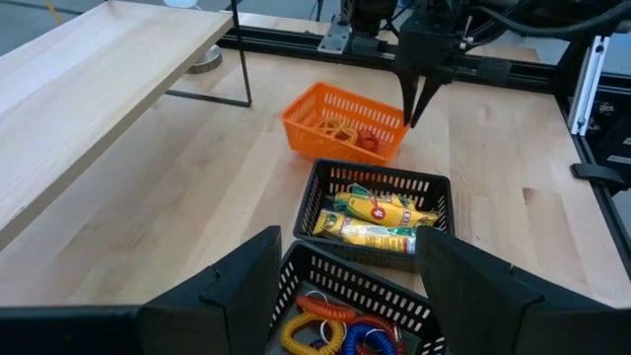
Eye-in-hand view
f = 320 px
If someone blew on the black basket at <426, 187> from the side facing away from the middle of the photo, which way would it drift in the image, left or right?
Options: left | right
left

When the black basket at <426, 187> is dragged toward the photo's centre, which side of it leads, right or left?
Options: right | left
left

